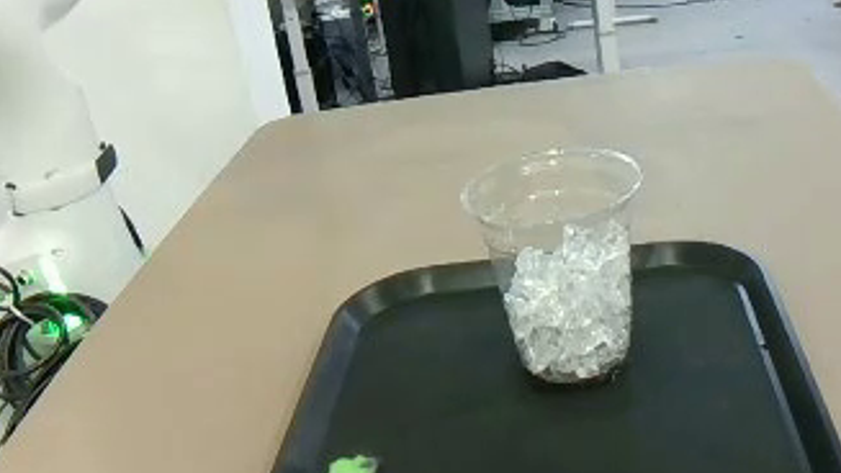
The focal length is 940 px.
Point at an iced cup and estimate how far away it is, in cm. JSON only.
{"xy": [564, 266], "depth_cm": 42.7}
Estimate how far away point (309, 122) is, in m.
0.973
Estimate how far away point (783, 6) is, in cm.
471.6
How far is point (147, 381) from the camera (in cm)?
52.0
